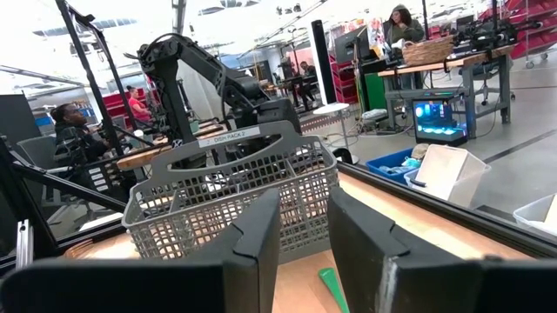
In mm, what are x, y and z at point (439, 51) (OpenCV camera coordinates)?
(1990, -1280, 3445)

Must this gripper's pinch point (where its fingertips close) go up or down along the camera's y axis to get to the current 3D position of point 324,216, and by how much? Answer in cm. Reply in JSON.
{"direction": "down", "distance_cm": 7.8}

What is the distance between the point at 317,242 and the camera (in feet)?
1.485

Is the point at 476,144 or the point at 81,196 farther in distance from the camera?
the point at 476,144

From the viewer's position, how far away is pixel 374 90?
4.583 metres

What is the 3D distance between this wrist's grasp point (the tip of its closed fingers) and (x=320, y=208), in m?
0.347

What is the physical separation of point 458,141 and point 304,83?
2693 millimetres

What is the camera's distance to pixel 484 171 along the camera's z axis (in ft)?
6.265

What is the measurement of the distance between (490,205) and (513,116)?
2.347 metres

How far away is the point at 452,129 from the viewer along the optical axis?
3258 mm

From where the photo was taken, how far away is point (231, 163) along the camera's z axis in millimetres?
497

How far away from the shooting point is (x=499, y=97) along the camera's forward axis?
341.9 cm

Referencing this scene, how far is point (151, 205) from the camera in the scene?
50.1 centimetres

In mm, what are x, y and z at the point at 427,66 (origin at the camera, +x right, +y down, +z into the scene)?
(1743, -1040, 3268)

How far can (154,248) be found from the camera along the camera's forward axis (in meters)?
0.415

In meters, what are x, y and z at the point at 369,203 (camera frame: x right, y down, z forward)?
(0.178, 0.094, 0.550)

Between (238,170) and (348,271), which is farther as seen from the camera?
(238,170)

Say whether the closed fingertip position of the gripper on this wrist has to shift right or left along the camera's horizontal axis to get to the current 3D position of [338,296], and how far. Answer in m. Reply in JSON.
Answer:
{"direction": "right", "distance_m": 0.063}

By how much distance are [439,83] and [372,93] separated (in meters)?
1.125

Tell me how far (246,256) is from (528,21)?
16.052ft

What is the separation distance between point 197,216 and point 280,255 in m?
0.142

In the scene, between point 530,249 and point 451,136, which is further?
point 451,136

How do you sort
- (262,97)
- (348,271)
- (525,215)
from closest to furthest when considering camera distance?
(348,271) < (262,97) < (525,215)

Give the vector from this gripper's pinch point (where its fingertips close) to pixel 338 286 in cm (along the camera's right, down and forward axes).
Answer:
(6.8, 14.9, 25.2)

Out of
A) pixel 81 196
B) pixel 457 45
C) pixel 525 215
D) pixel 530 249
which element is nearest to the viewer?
pixel 530 249

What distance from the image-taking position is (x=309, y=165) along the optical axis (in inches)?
19.99

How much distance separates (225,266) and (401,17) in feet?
14.317
